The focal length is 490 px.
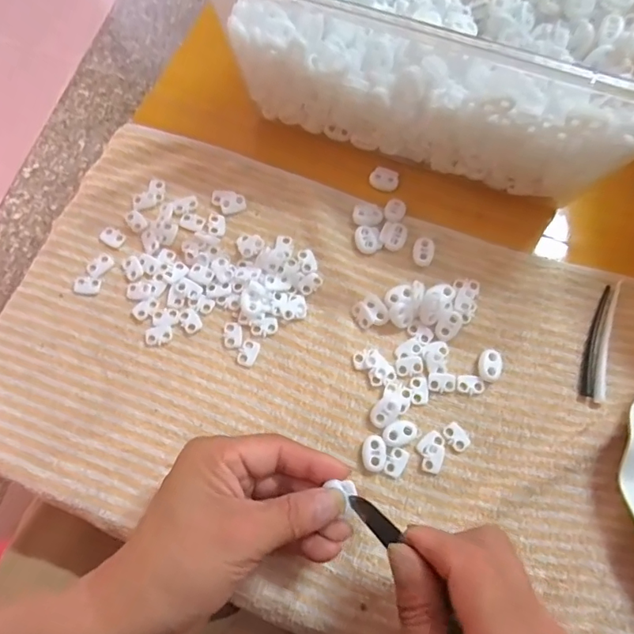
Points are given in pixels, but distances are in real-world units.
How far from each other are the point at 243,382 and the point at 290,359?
3.5 cm

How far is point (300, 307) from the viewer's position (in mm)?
346

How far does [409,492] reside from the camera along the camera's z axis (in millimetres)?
312

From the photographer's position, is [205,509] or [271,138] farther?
[271,138]

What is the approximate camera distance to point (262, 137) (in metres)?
0.43

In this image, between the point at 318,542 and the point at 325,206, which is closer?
the point at 318,542

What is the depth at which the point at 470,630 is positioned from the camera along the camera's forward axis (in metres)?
0.21

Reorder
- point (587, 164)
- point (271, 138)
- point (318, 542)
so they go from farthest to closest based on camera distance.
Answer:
point (271, 138)
point (587, 164)
point (318, 542)

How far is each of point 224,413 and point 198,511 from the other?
94 millimetres

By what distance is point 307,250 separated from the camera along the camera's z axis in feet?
1.18

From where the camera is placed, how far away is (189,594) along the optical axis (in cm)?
21.9

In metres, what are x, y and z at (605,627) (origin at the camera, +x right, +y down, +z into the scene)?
(0.170, 0.183, 0.289)

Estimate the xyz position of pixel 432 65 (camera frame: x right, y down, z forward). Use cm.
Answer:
(7.4, -16.0, 31.2)

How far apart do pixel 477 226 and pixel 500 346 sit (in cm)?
9.9

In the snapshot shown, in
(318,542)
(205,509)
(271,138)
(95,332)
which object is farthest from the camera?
(271,138)

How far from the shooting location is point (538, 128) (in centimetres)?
29.0

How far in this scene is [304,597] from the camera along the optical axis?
0.29m

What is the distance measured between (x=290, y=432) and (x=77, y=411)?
0.14 meters

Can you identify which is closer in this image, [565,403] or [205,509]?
[205,509]

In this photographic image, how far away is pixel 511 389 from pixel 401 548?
0.471ft

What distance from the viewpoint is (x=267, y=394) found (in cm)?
32.8

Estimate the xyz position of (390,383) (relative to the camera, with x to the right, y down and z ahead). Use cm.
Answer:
(5.0, 4.5, 32.9)
